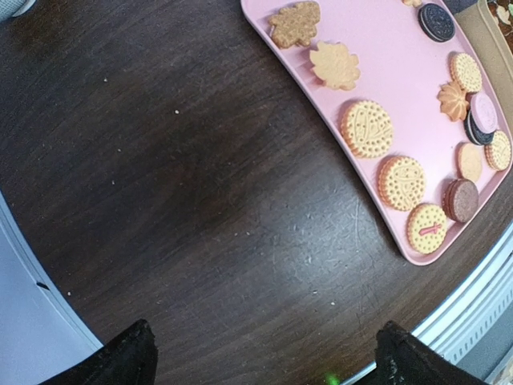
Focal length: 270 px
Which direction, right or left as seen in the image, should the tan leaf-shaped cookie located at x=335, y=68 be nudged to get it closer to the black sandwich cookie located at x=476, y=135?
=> Right.
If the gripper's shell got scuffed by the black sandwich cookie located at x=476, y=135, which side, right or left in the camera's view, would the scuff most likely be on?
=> Right.
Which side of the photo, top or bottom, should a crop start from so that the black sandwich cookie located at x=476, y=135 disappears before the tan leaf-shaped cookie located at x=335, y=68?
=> Bottom.
